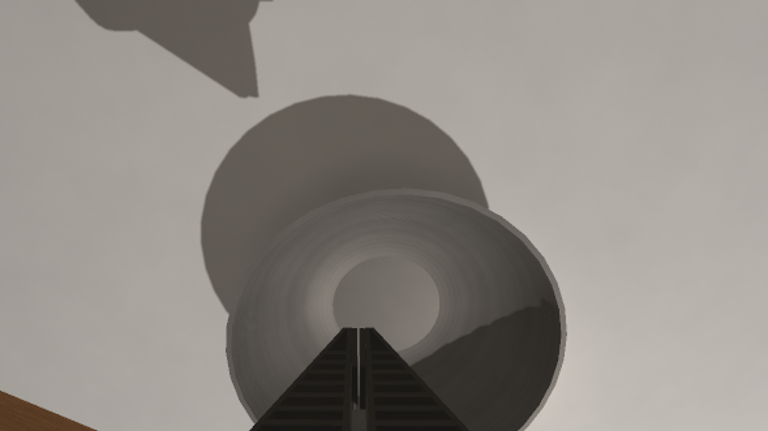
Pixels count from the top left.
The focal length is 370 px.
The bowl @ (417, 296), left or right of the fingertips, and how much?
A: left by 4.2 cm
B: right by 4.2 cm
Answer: B
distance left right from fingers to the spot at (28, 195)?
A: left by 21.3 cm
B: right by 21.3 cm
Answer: A
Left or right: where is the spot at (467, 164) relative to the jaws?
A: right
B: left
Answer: A
